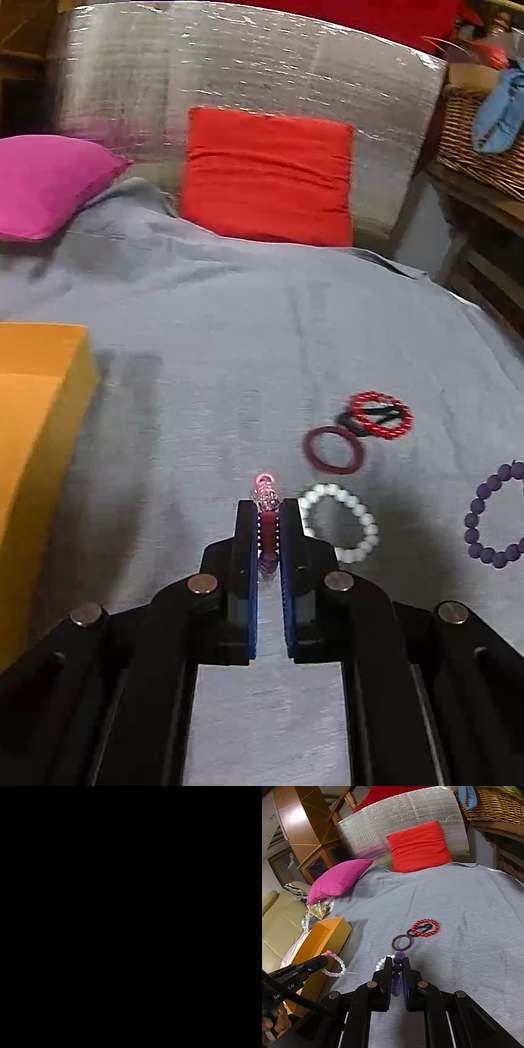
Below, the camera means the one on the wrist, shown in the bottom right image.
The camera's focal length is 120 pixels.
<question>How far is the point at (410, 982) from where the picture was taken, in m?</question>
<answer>It's roughly 0.077 m from the lens.</answer>
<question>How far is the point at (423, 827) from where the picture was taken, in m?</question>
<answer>It's roughly 0.699 m from the lens.</answer>
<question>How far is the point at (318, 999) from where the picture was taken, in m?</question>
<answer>It's roughly 0.257 m from the lens.</answer>
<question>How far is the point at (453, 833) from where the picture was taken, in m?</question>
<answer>It's roughly 0.686 m from the lens.</answer>
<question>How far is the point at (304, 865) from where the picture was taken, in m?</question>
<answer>It's roughly 0.908 m from the lens.</answer>
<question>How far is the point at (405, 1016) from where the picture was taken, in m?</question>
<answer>It's roughly 0.167 m from the lens.</answer>
